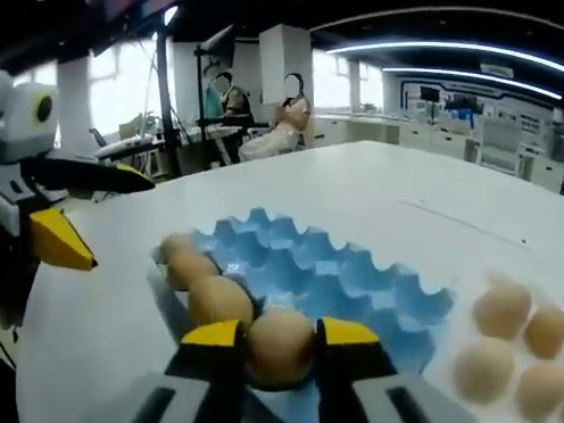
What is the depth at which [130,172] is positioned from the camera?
206 millimetres

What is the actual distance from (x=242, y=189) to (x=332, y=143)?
295.3cm

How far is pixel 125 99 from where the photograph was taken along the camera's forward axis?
3096mm

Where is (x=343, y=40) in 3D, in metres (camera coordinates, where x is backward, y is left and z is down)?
(-4.182, -1.382, -3.796)

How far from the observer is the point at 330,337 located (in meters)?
0.092

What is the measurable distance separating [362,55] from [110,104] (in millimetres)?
5966

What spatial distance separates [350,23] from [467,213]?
15.280ft

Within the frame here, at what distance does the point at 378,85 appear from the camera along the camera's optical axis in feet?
18.577

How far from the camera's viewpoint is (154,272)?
22.5 centimetres

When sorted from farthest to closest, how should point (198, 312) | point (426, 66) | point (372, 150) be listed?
1. point (426, 66)
2. point (372, 150)
3. point (198, 312)

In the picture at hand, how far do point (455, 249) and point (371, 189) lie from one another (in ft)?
0.736

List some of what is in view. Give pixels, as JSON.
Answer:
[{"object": "windows", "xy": [124, 94]}]

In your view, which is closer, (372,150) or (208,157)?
(372,150)

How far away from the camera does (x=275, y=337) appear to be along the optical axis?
0.338ft

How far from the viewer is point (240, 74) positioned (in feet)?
13.677

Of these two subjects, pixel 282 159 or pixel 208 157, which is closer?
pixel 282 159

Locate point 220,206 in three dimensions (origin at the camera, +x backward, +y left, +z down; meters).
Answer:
(-0.386, 0.102, -0.008)

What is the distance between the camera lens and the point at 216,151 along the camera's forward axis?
2.052 meters
